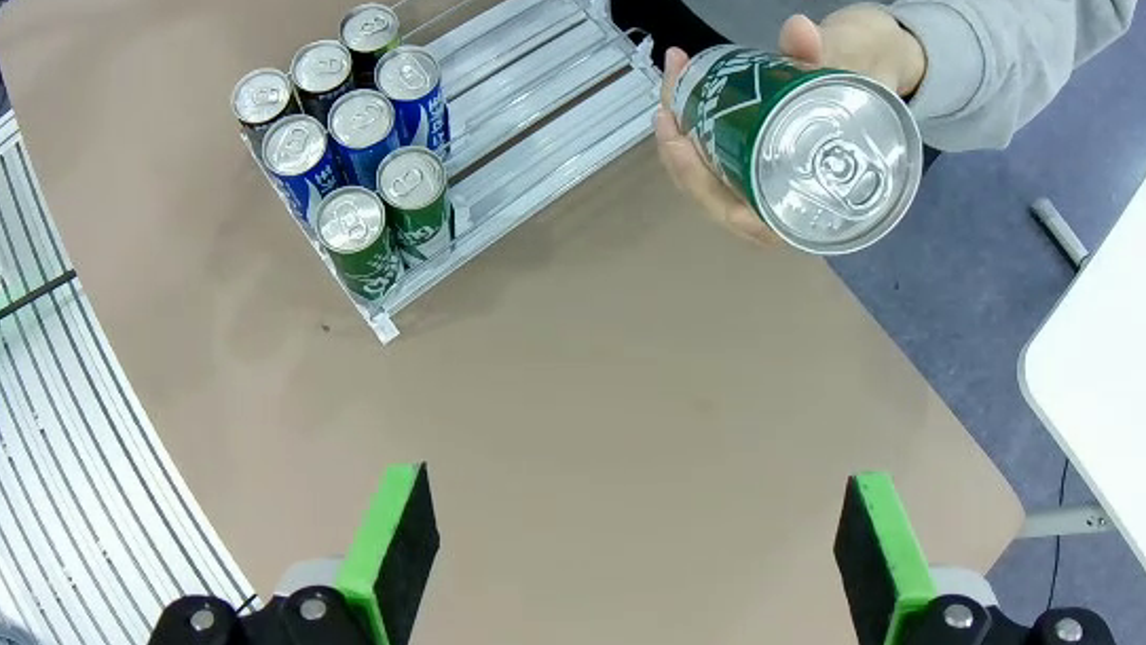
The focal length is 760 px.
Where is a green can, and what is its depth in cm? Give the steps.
Pixel: (415, 193)
Endpoints: (389, 214), (447, 193)
Size in pixels = sqrt((447 - 389)^2 + (214 - 193)^2) = 62 px
Actual size: about 4.5 cm
Depth = focal length * actual size / size in pixels = 760 * 4.5 / 62 = 55.2 cm
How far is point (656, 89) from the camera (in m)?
0.751
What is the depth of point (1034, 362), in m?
0.729
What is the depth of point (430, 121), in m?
0.604
